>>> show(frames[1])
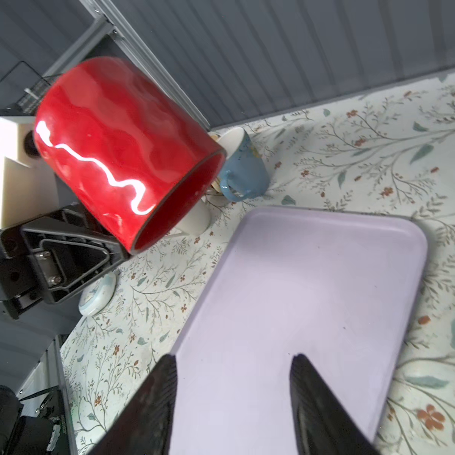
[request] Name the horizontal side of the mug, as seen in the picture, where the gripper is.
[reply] right
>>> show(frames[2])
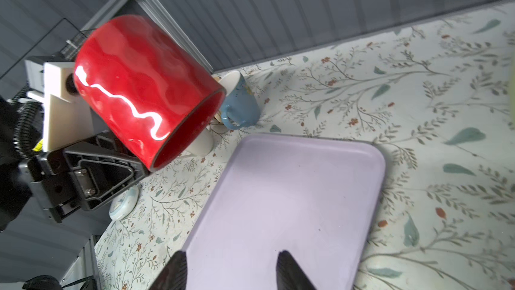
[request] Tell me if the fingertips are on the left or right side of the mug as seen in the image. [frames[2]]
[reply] right
